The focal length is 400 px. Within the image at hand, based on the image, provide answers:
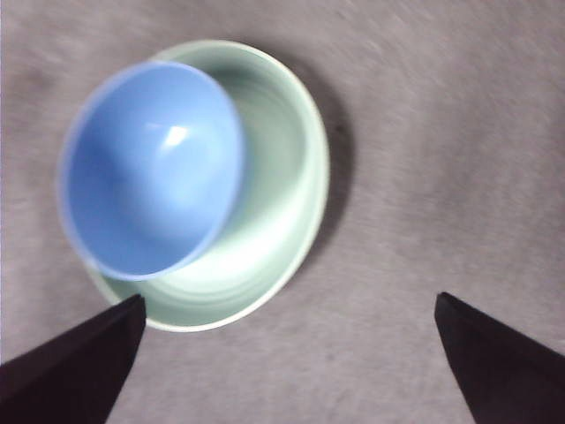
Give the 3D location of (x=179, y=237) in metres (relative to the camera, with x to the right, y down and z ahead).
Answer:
(-0.080, 0.019, 0.288)

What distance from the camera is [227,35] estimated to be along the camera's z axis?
312 mm

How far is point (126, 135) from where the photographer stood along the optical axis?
0.29m

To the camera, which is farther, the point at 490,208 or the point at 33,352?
the point at 490,208

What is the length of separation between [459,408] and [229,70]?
0.26 meters

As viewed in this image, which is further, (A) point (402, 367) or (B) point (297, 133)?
(B) point (297, 133)

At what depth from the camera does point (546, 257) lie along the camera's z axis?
0.22 m

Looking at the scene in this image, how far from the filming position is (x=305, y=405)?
25.8 centimetres

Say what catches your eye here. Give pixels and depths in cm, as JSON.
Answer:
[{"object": "plate", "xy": [282, 177], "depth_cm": 28.1}, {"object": "bowl", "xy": [151, 172], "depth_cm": 31.0}]

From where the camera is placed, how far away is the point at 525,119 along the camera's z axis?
0.23m

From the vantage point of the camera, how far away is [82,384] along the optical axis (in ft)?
0.30

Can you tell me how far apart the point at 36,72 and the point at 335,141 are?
0.31 metres

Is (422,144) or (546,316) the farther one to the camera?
(422,144)

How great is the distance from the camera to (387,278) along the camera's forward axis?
0.25m

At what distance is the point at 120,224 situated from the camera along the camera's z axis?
29.0 cm

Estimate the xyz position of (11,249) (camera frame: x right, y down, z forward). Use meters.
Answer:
(-0.253, 0.035, 0.365)

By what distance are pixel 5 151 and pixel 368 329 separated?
37.2 centimetres

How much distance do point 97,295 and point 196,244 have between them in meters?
0.12
